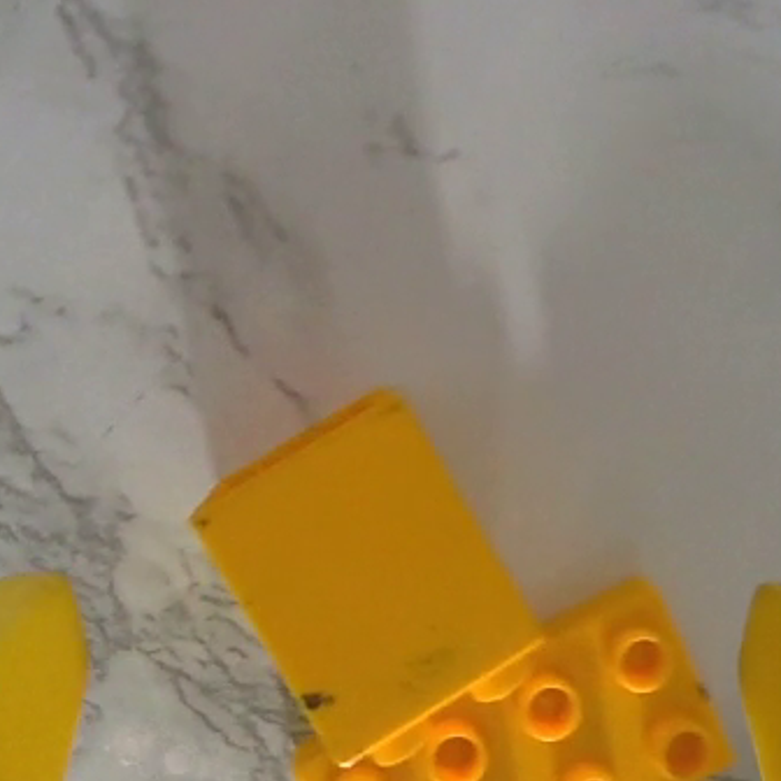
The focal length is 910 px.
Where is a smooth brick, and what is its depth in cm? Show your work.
Pixel: (363, 565)
Edge pixels: (260, 638), (471, 514)
Apparent size = sqrt((471 - 260)^2 + (638 - 514)^2) = 245 px
True size: about 3.1 cm
Depth = focal length * true size / apparent size = 910 * 3.1 / 245 = 11.5 cm
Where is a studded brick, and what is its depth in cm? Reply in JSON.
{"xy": [528, 775], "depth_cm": 14.0}
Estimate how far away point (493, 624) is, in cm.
11.9
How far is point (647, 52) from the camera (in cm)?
15.4
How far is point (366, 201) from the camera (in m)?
0.150
